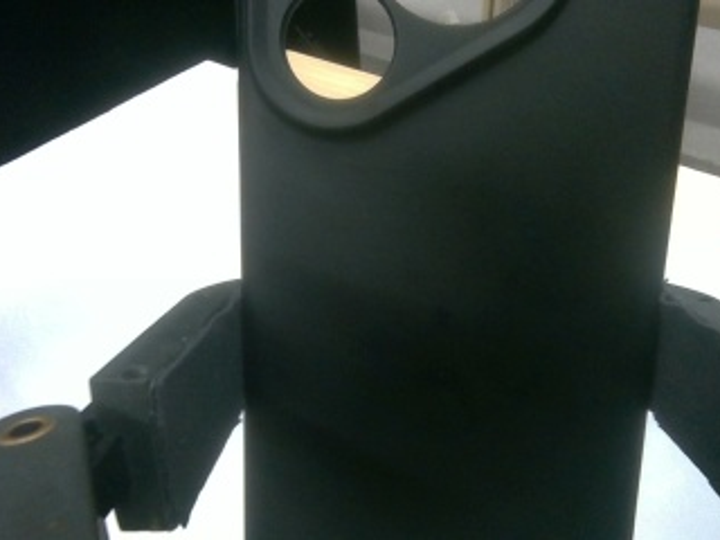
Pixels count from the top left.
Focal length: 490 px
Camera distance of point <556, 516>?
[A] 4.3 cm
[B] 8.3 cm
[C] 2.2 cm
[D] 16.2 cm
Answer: [B] 8.3 cm
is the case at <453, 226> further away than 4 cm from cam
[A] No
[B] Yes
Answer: [B] Yes
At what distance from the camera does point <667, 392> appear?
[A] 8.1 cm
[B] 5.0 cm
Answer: [A] 8.1 cm
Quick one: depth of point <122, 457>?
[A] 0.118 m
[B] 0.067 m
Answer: [B] 0.067 m
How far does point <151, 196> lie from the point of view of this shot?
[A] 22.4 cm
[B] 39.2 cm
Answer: [B] 39.2 cm
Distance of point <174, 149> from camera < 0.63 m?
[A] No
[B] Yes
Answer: [B] Yes
